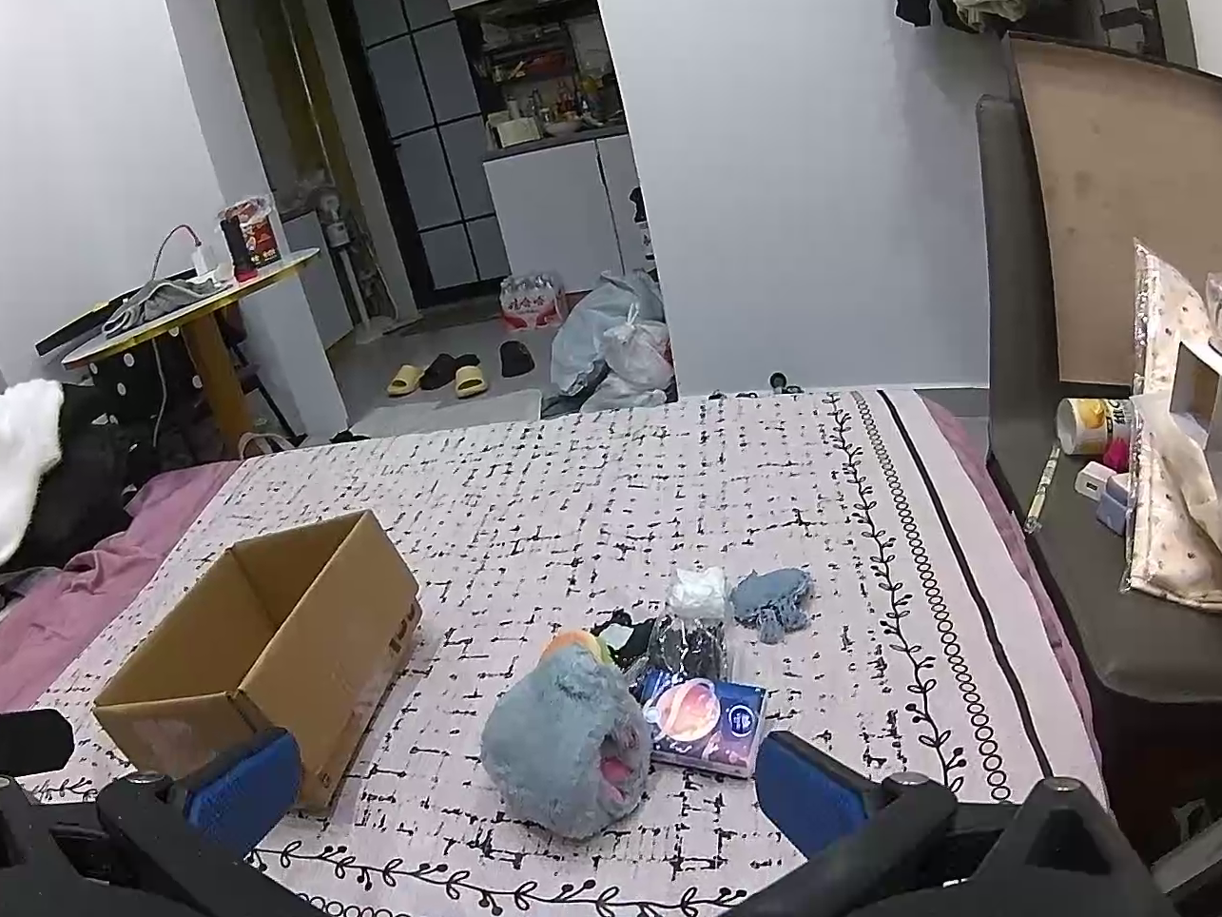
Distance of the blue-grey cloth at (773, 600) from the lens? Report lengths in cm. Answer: approx. 47.5 centimeters
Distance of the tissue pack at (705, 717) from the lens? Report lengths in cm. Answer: approx. 38.6 centimeters
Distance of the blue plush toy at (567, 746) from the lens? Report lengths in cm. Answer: approx. 34.4 centimeters
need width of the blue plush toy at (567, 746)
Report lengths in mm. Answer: approx. 86 millimeters
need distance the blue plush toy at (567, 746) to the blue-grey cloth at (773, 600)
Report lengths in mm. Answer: approx. 211 millimeters
